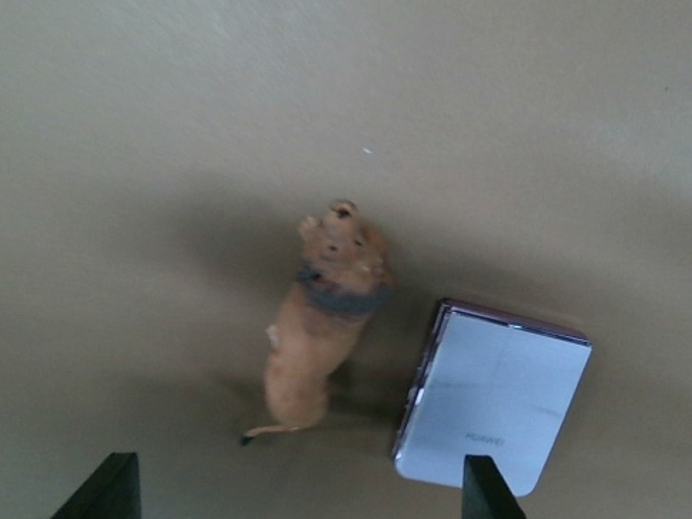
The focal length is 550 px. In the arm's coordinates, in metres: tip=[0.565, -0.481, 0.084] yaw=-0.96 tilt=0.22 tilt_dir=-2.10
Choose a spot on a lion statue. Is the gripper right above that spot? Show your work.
Lion statue: at (322, 332)
Where the gripper would land: (299, 391)
Offset right in the picture ≈ 0.010 m
Offset up in the picture ≈ 0.026 m
Picture right, in the arm's axes = (cos(yaw), sin(yaw)) = (cos(-0.96), sin(-0.96)) = (0.574, -0.819)
Picture up, in the arm's axes = (-sin(yaw), cos(yaw)) = (0.819, 0.574)
Move = offset right × picture right + offset up × picture up = 0.010 × (0.574, -0.819) + 0.026 × (0.819, 0.574) = (0.027, 0.007) m
Goal = tip + move = (0.565, -0.481) + (0.027, 0.007) = (0.592, -0.474) m
Length of the move = √(0.027² + 0.007²) = 0.028 m
Lined up (within 0.02 m)? 0.028 ≥ 0.02, so no
